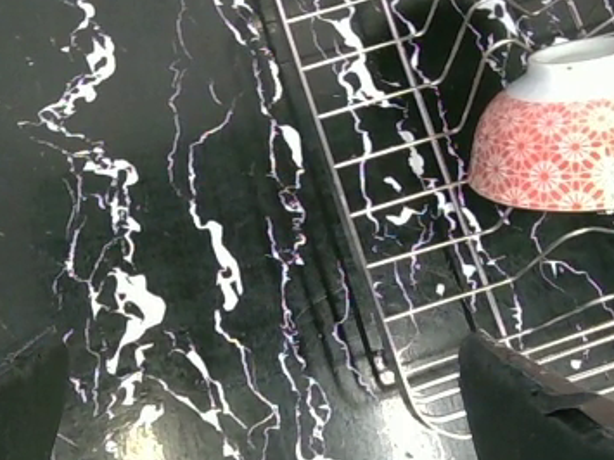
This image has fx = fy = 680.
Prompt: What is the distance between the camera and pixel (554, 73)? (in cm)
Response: 31.5

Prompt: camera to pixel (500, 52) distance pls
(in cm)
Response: 43.1

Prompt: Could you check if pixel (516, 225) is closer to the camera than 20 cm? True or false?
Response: false

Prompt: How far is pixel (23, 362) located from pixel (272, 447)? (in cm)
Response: 27.1

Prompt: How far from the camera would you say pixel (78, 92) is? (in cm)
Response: 39.8

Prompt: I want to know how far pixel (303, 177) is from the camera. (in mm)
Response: 402

